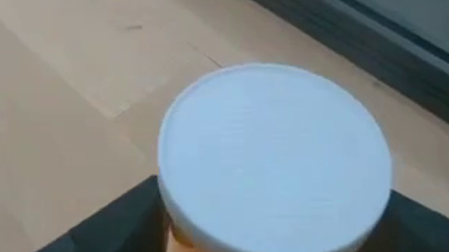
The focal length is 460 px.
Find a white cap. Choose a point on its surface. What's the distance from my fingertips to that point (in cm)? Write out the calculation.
Where the fingertips would meet: pixel (263, 202), depth: about 10.9 cm
White cap: pixel (275, 166), depth: about 8.6 cm
Forward = object depth - fingertip depth = 8.6 - 10.9 = -2.3 cm
Right of the fingertips: about 0.0 cm
Down from the fingertips: about -1.1 cm
Straight-line distance = sqrt(forward^2 + right^2 + down^2) = sqrt((-2.3)^2 + 0.0^2 + (-1.1)^2) = 2.5 cm
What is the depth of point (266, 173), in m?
0.084
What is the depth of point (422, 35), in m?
0.197
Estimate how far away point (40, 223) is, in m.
0.140
